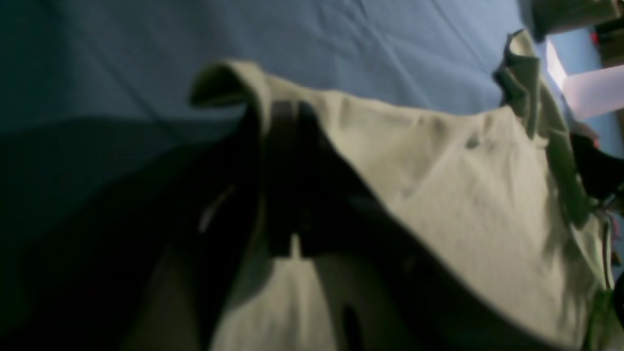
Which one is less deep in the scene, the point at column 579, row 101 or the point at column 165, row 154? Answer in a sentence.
In the comparison between the point at column 579, row 101 and the point at column 165, row 154, the closer to the camera is the point at column 165, row 154.

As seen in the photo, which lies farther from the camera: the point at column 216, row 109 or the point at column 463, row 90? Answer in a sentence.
Of the point at column 216, row 109 and the point at column 463, row 90, the one sitting further away is the point at column 463, row 90.

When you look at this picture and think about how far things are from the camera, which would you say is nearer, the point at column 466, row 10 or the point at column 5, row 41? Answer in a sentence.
Checking the point at column 466, row 10 against the point at column 5, row 41, the one with less depth is the point at column 5, row 41.

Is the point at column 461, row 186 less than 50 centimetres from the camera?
Yes

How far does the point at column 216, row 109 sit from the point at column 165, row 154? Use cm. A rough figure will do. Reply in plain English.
Straight-line distance, the point at column 165, row 154 to the point at column 216, row 109: 3 centimetres.

